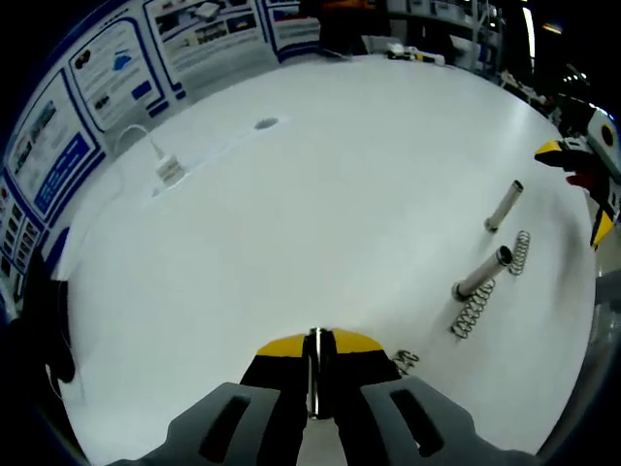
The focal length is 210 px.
Distance to the point at (388, 88) exceeds distance to the point at (174, 246) by how much, in centimeters?
18.2 centimetres behind.

distance from camera to the point at (310, 223), in centimeters?
The depth is 17.3 centimetres.

Quick sanity check: the point at (432, 195) more than 31 centimetres out from the camera? Reply YES or NO.
NO.

Report the point-to-point distance between the point at (289, 220) and the point at (466, 195). Answer in centimeters.
It comes to 18.3 centimetres.

Is it the point at (481, 243) or the point at (466, 195) that's farther from the camera?
That's the point at (466, 195).

